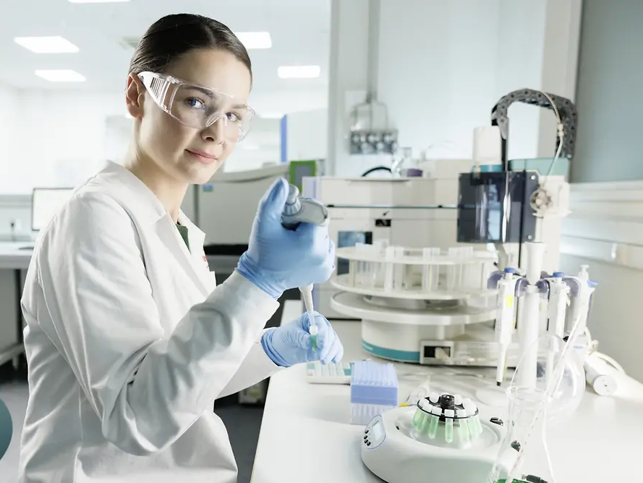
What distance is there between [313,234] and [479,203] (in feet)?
2.63

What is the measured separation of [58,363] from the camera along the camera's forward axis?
0.69m

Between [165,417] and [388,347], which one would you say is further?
[388,347]

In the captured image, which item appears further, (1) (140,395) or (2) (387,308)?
(2) (387,308)

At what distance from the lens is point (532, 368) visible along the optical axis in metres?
0.94

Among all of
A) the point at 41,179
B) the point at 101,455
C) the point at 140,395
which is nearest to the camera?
the point at 140,395

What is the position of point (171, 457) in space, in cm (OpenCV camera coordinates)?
(-26, 37, 76)

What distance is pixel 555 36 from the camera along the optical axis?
1.92 metres

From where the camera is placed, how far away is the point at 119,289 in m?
0.56

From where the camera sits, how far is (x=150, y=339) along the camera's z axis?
0.55 m

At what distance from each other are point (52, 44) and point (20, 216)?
227 centimetres

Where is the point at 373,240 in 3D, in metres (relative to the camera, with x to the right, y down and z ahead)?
(0.19, 0.00, 1.59)

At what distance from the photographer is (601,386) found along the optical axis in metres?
1.06

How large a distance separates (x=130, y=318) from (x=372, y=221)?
3.71 ft

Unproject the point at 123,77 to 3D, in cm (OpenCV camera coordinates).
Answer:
(-254, -211, 569)

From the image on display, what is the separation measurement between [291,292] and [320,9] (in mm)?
2485

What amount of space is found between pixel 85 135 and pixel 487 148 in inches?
267

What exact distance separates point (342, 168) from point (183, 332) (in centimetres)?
236

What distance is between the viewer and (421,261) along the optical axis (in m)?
1.17

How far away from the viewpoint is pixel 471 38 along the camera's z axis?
107 inches

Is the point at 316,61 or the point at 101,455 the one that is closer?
the point at 101,455

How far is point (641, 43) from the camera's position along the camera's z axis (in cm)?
153

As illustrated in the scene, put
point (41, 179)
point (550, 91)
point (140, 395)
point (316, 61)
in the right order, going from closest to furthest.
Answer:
point (140, 395), point (550, 91), point (316, 61), point (41, 179)
